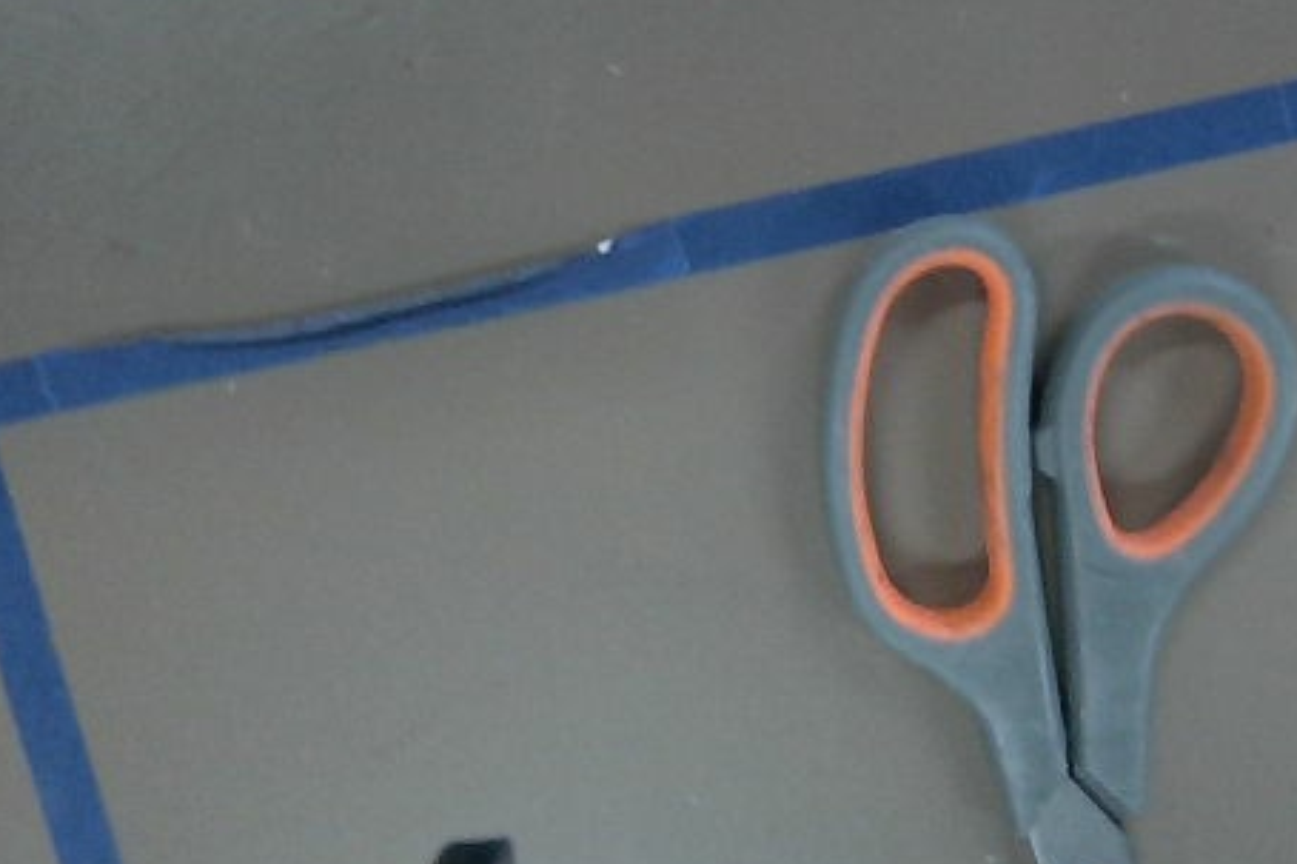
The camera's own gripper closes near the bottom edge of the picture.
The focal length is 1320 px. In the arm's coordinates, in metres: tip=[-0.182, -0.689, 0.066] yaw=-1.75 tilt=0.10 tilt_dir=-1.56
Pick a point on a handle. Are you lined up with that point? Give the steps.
Handle: at (982, 645)
Spot straight below the gripper: (850, 691)
Error right in the image ~ 0.021 m
Error up in the image ~ 0.010 m
Image right, in the arm's axes = (cos(yaw), sin(yaw)) = (cos(-1.75), sin(-1.75)) = (-0.178, -0.984)
Image up, in the arm's axes = (-sin(yaw), cos(yaw)) = (0.984, -0.178)
Move = error right * image right + error up * image up = 0.021 * (-0.178, -0.984) + 0.010 * (0.984, -0.178) = (0.006, -0.022) m
Goal = tip + move = (-0.182, -0.689) + (0.006, -0.022) = (-0.176, -0.711) m
Distance to move = sqrt(0.006**2 + (-0.022)**2) = 0.023 m
Lined up (within 0.02 m)? 0.023 >= 0.02, so no
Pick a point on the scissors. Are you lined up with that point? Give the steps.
Scissors: at (1070, 754)
Spot straight below the gripper: (850, 691)
Error right in the image ~ 0.036 m
Error up in the image ~ -0.011 m
Image right, in the arm's axes = (cos(yaw), sin(yaw)) = (cos(-1.75), sin(-1.75)) = (-0.178, -0.984)
Image up, in the arm's axes = (-sin(yaw), cos(yaw)) = (0.984, -0.178)
Move = error right * image right + error up * image up = 0.036 * (-0.178, -0.984) + (-0.011) * (0.984, -0.178) = (-0.017, -0.033) m
Goal = tip + move = (-0.182, -0.689) + (-0.017, -0.033) = (-0.199, -0.722) m
Distance to move = sqrt((-0.017)**2 + (-0.033)**2) = 0.037 m
Lined up (within 0.02 m)? 0.037 >= 0.02, so no
